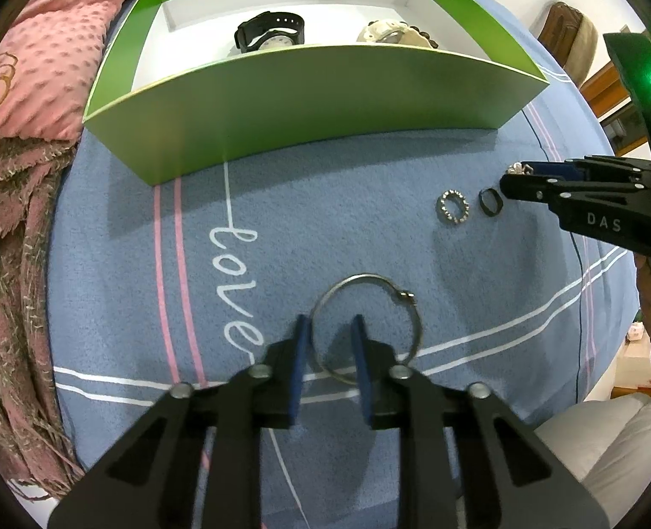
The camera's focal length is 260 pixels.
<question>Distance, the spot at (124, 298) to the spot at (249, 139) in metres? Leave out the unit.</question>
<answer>0.117</answer>
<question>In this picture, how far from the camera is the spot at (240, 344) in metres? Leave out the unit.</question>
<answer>0.126</answer>
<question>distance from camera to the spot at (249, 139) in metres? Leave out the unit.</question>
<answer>0.124</answer>
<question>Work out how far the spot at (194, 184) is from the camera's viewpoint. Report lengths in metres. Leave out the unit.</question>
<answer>0.134</answer>
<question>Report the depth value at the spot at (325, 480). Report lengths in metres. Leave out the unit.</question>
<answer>0.119</answer>
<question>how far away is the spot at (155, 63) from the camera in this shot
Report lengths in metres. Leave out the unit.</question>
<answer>0.139</answer>
